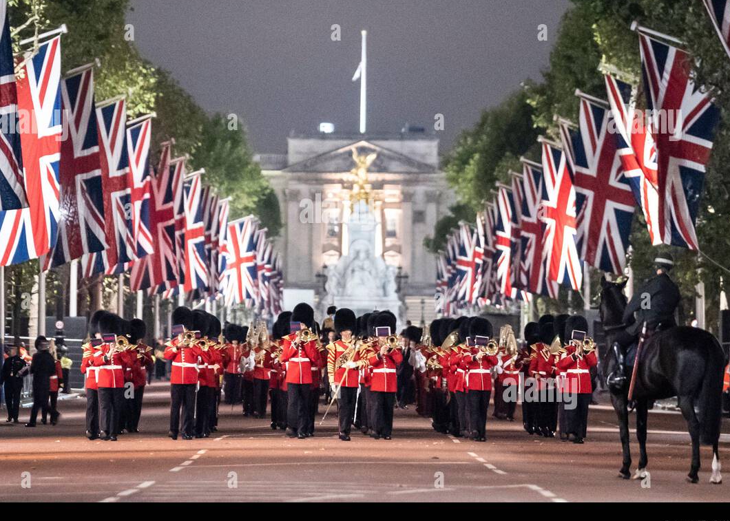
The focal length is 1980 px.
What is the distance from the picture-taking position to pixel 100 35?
58.9m

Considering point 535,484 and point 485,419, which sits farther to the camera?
point 485,419

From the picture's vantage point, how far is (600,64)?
51.3 meters

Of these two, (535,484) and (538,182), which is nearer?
(535,484)

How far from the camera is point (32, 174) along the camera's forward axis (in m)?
36.5

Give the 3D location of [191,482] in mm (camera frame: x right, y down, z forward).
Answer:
(-1839, 2362, 20995)

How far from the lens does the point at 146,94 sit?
64488 mm

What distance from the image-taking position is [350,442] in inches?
1236

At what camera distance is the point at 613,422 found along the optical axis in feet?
136

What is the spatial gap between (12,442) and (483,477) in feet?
37.0

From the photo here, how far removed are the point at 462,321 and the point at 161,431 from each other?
6182mm

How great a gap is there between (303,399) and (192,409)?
191cm

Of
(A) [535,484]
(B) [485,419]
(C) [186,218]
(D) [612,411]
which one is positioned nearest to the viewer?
(A) [535,484]

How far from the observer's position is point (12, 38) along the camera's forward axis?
46128mm

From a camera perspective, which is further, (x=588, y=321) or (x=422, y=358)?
(x=588, y=321)

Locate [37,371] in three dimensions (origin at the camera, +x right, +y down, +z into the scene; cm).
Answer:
(-631, 214, 3803)

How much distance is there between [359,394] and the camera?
3737 centimetres

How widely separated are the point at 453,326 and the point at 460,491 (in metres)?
22.0

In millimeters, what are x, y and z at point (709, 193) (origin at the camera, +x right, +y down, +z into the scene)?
(6964, -1350, 40063)

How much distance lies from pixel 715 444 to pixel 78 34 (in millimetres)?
38332

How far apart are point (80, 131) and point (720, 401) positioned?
21054mm

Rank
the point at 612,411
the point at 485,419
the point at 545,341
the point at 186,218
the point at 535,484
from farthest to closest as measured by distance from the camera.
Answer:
the point at 186,218 > the point at 612,411 > the point at 545,341 > the point at 485,419 > the point at 535,484

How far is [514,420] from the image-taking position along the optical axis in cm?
4292
